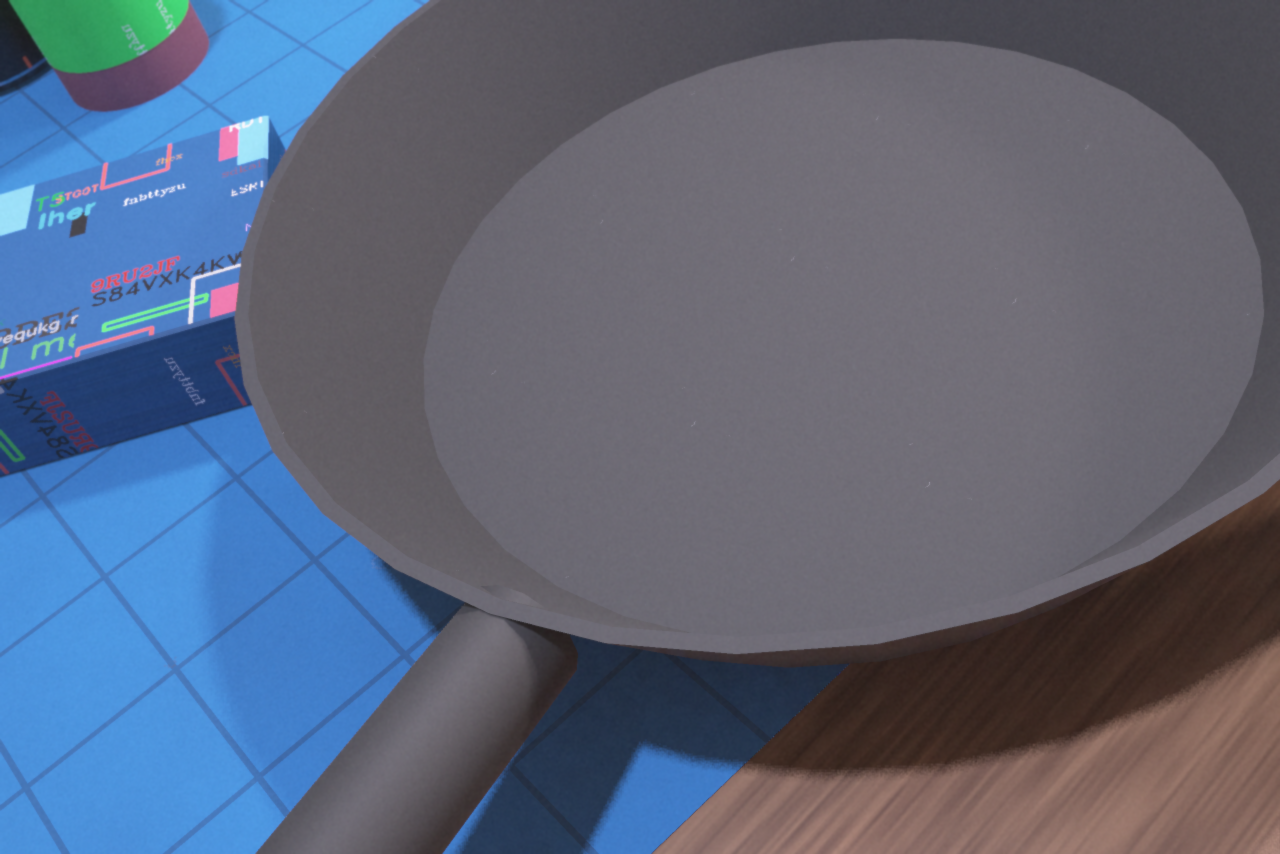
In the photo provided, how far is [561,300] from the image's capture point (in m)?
0.33

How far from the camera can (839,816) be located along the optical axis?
0.24m

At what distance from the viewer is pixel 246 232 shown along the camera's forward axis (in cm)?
33.4

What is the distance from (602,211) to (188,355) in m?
0.10

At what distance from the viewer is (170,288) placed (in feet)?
1.07

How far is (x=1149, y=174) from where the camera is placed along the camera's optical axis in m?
0.32

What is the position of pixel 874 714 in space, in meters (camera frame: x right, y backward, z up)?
(0.042, -0.248, -0.051)

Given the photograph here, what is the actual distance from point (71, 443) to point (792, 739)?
19.3cm

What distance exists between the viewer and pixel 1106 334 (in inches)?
11.31

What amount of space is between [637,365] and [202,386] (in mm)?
105

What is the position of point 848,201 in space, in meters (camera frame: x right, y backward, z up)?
(0.050, -0.331, 0.054)

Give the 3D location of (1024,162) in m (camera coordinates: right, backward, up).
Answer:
(0.090, -0.326, 0.062)

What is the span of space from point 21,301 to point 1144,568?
261 mm

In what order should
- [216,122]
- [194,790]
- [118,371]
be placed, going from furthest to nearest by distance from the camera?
[216,122] > [118,371] > [194,790]

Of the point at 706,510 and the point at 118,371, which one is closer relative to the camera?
the point at 706,510

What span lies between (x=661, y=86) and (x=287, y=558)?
16.4 centimetres

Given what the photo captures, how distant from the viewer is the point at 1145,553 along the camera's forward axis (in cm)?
20.5

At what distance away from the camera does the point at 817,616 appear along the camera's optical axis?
0.849ft

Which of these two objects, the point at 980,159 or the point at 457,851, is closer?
the point at 457,851

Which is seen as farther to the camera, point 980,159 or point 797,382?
point 980,159

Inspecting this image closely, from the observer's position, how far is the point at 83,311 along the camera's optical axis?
0.33 meters

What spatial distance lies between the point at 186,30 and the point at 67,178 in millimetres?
95

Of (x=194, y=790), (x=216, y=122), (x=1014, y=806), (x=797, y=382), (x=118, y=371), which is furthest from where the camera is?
(x=216, y=122)
